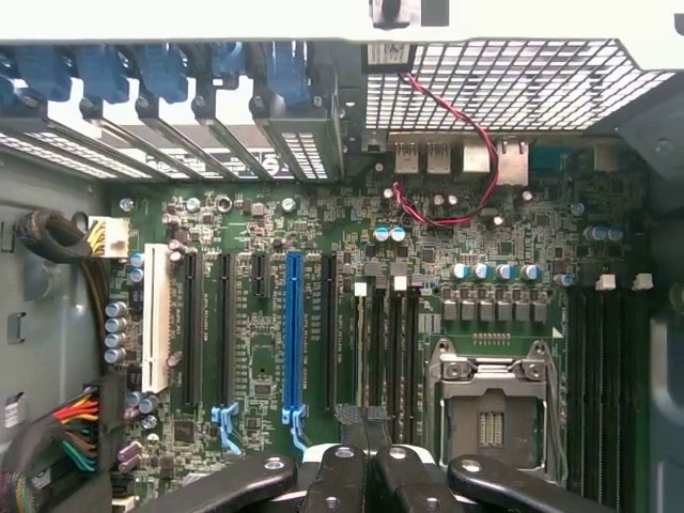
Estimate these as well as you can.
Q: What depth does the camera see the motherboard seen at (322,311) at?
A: Approximately 25.1 cm
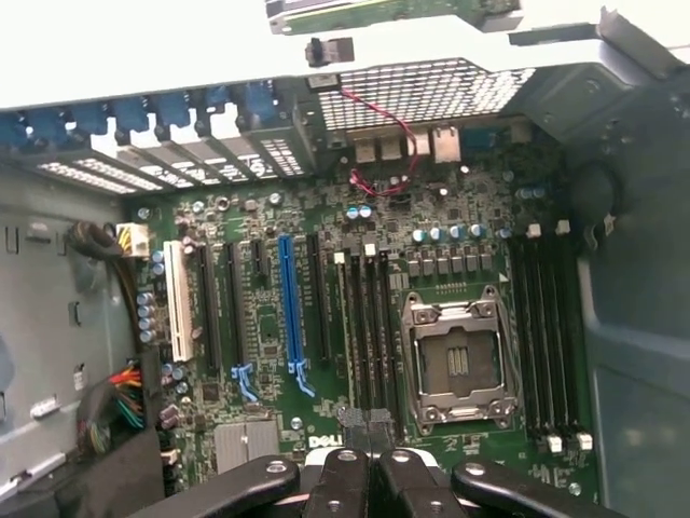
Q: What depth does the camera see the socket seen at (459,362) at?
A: Approximately 31.0 cm
